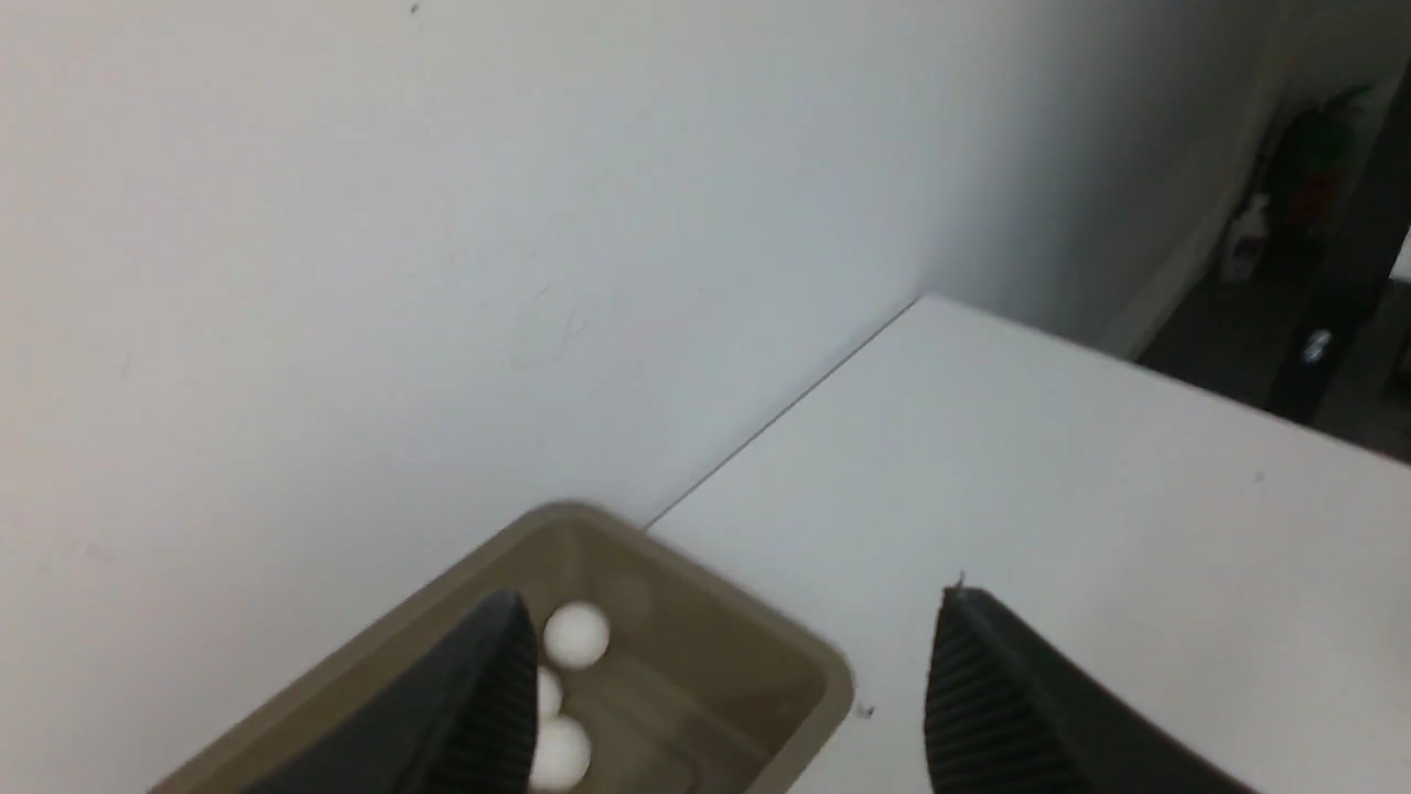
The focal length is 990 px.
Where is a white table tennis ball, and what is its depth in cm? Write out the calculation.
Pixel: (575, 630)
Opposite edges: (576, 601), (576, 669)
Span in the image = 669 - 601 = 68 px
Actual span: about 4.1 cm
Depth = focal length * actual span / span in the image = 990 * 4.1 / 68 = 59.7 cm
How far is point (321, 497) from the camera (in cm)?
47.9
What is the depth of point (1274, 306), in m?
2.06
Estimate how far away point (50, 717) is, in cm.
41.4
